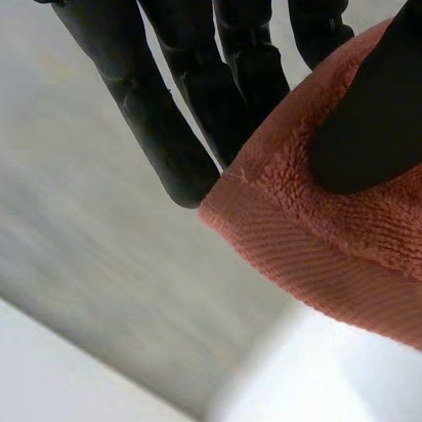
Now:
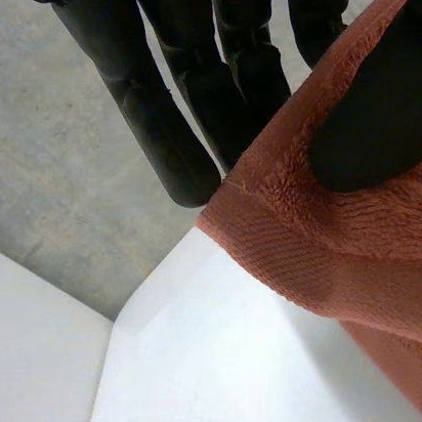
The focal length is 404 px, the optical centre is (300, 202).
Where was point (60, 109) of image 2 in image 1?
[159, 223]
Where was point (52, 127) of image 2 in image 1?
[151, 240]
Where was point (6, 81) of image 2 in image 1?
[114, 203]
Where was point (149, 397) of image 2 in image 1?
out of view
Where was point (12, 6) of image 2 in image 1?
[122, 138]
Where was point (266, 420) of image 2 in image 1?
out of view
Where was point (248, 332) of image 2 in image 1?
out of view
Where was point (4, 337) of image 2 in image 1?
out of view
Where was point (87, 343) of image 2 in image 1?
out of view
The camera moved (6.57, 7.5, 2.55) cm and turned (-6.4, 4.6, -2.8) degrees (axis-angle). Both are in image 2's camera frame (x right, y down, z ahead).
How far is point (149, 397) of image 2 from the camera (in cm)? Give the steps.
Match in image 1: out of view, so can't triangulate
Estimated depth ≈ 32.5 cm
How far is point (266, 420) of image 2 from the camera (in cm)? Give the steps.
Match in image 1: out of view, so can't triangulate
Estimated depth ≈ 21.2 cm
